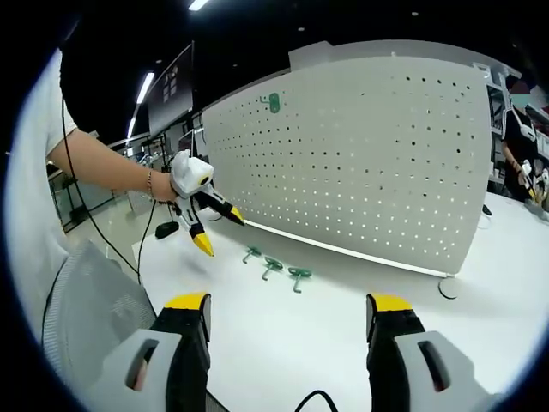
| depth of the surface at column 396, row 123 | 8 inches. |
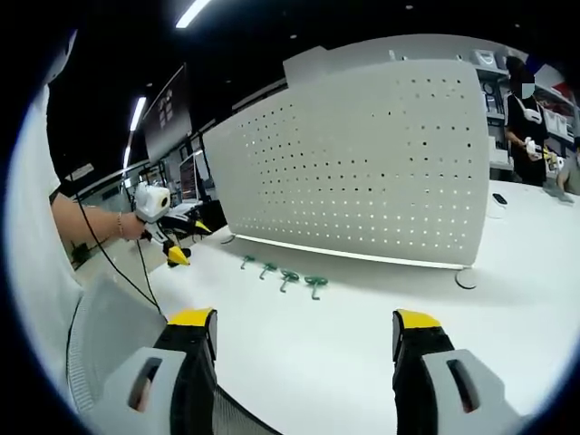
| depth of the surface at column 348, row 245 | 16 inches. |
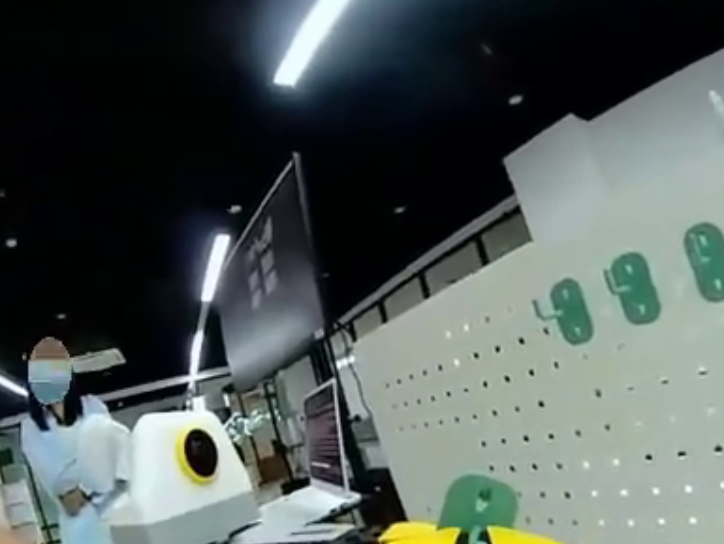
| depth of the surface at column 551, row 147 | 104 inches. |
